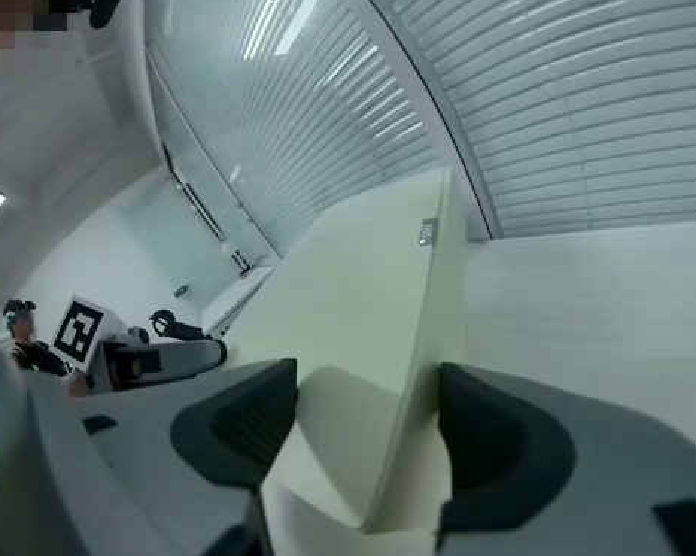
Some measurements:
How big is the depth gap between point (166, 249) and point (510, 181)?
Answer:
~209.2 centimetres
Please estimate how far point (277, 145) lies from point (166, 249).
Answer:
~271.4 centimetres
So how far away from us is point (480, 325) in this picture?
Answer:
~23.9 centimetres
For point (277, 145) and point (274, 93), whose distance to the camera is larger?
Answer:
Point (277, 145)
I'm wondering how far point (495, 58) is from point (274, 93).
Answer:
~48.7 centimetres
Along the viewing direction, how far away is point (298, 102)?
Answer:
~41.1 centimetres
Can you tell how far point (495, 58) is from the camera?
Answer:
~16.5 centimetres
